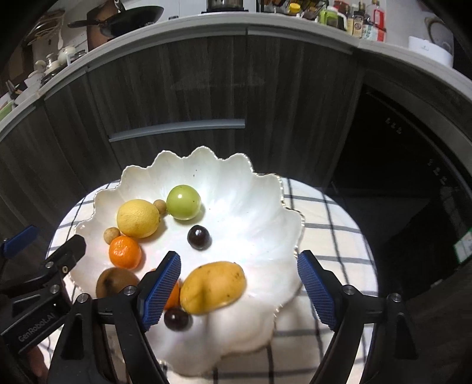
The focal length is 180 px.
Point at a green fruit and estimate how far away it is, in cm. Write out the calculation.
Pixel: (184, 201)
Endpoints: (183, 184), (183, 220)
Apparent size = 220 - 184 = 36 px
Real size ≈ 4.8 cm
Distance from the camera = focal length · real size / apparent size = 180 · 4.8 / 36 = 24.0 cm
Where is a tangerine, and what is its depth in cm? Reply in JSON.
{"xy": [124, 251], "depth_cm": 18.7}
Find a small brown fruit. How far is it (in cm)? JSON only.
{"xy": [111, 235], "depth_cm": 20.0}
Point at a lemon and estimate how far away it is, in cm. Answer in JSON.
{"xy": [138, 218], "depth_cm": 20.4}
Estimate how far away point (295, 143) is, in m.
0.67
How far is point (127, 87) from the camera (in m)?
0.46
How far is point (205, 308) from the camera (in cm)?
16.3
